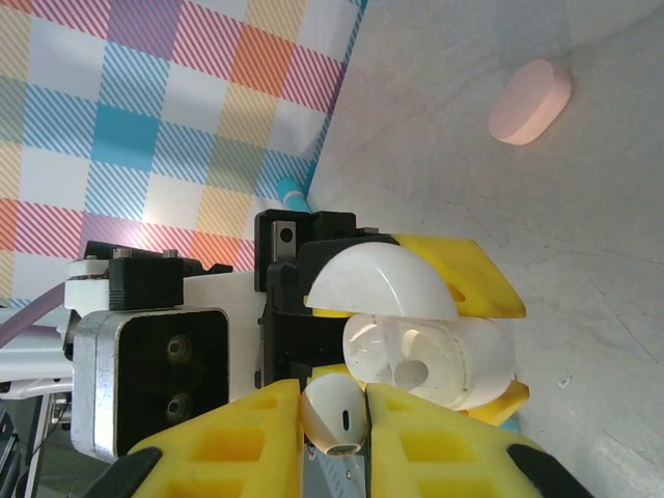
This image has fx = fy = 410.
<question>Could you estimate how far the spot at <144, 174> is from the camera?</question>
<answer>66.0 cm.</answer>
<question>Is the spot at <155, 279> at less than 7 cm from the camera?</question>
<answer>Nope.</answer>
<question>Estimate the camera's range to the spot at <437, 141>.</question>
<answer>40.6 cm.</answer>
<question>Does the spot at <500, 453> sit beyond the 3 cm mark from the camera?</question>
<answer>Yep.</answer>
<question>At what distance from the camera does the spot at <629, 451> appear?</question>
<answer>21.6 cm.</answer>
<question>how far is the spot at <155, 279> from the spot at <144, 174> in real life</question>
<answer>59.7 cm.</answer>
